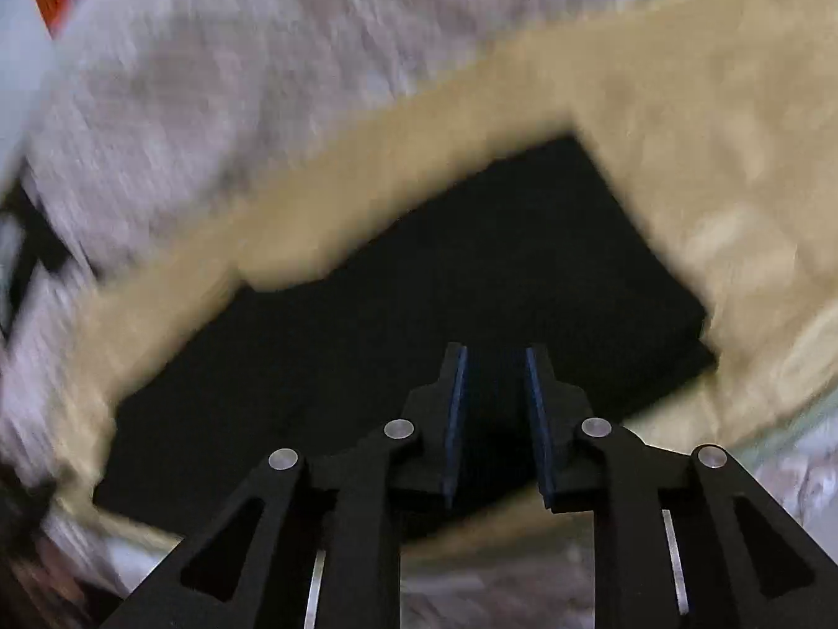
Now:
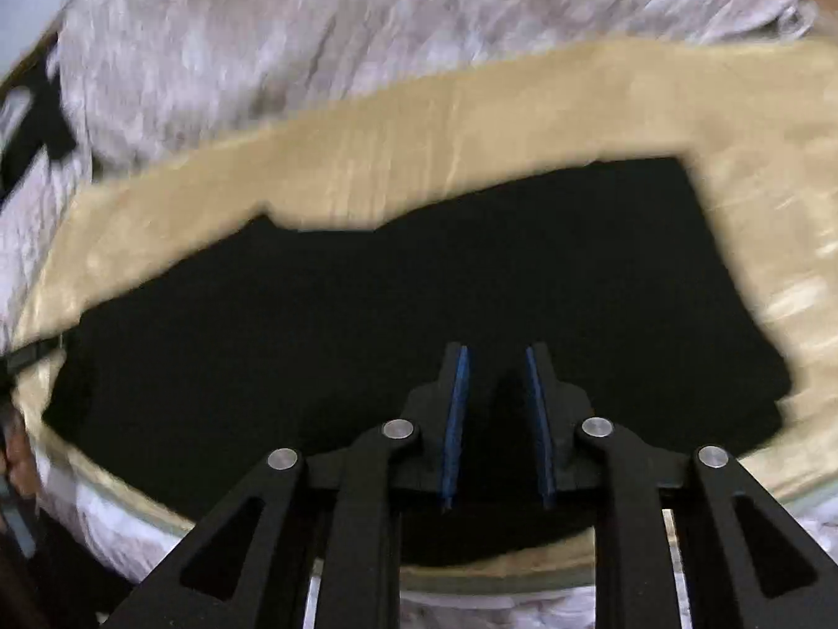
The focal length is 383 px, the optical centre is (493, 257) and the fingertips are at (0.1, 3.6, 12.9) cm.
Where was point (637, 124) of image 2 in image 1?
[546, 110]
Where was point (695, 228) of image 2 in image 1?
[595, 195]
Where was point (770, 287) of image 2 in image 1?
[684, 230]
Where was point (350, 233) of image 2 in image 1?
[317, 280]
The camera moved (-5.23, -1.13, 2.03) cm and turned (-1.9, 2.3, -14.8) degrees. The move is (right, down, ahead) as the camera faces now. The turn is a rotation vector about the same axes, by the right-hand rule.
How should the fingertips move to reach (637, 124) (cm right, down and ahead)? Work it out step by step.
Match in image 1: (546, 110)
Lens distortion: too large to triangulate
Depth by eye ~ 28.0 cm
Right of the camera ~ 11.6 cm
Down from the camera ~ -10.7 cm
Offset = (right, down, depth) - fingertips = (11.6, -10.7, 28.0) - (0.1, 3.6, 12.9) = (11.5, -14.3, 15.1) cm
Would the fingertips close on that exact spot? no
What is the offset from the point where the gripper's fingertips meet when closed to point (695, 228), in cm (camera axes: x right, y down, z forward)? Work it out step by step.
Match in image 1: (595, 195)
Lens distortion: too large to triangulate
Depth by eye ~ 18.9 cm
Right of the camera ~ 11.1 cm
Down from the camera ~ -1.6 cm
Offset = (right, down, depth) - fingertips = (11.1, -1.6, 18.9) - (0.1, 3.6, 12.9) = (11.0, -5.2, 6.0) cm
Would the fingertips close on that exact spot? no
